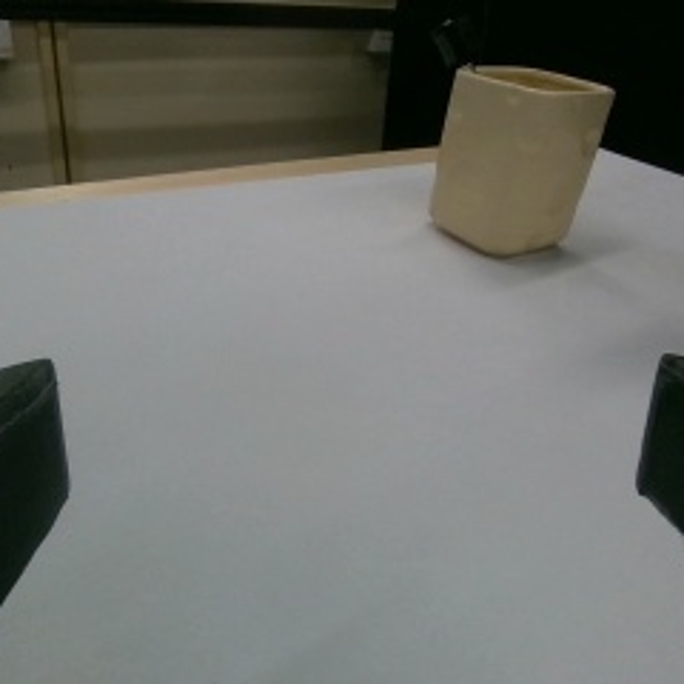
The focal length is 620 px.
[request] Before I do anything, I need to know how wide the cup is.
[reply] To grasp the cup, the gripper must open about 9.6cm.
